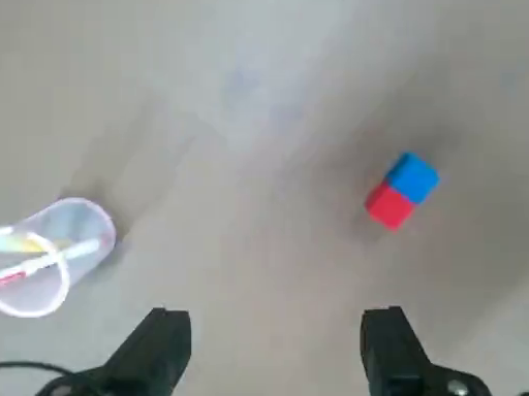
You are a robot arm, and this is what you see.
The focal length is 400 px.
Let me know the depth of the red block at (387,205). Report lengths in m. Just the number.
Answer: 0.400
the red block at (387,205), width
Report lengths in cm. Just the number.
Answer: 4.5
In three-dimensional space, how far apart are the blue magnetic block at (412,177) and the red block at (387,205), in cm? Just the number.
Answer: 3.7
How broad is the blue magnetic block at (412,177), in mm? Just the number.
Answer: 45
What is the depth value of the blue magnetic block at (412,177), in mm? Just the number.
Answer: 389
